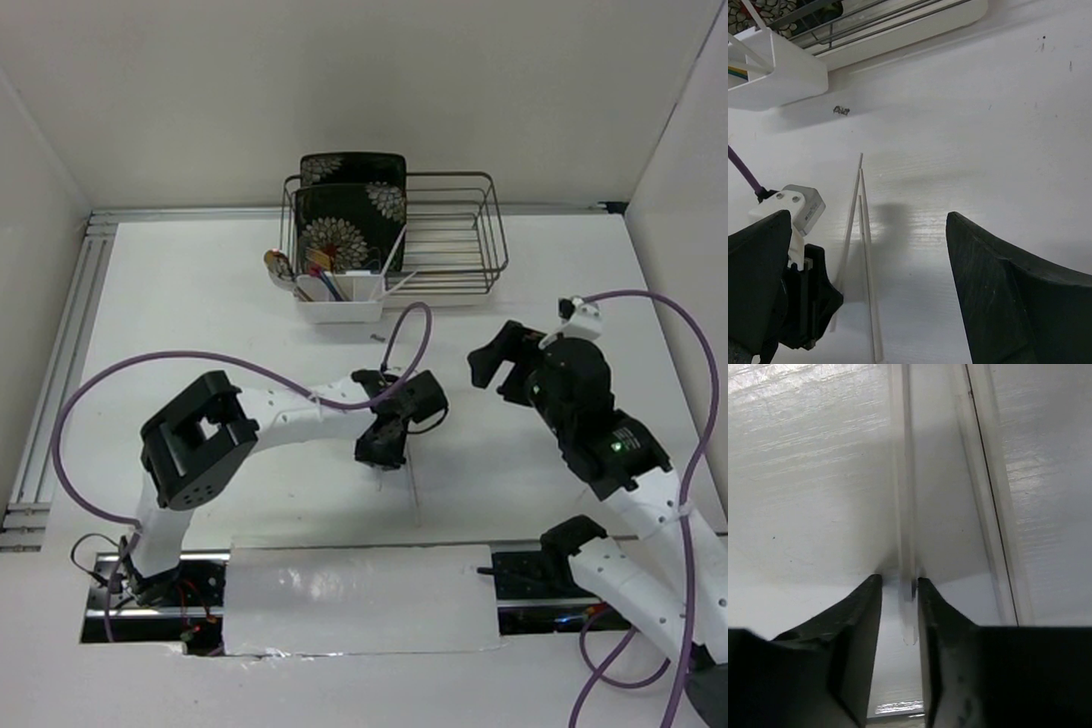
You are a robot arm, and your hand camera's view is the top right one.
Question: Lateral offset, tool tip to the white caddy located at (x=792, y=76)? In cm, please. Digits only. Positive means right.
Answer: -9.3

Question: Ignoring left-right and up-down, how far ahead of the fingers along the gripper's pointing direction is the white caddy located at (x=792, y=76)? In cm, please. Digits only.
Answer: 22.5

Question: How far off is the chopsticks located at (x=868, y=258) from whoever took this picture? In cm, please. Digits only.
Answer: 36.8

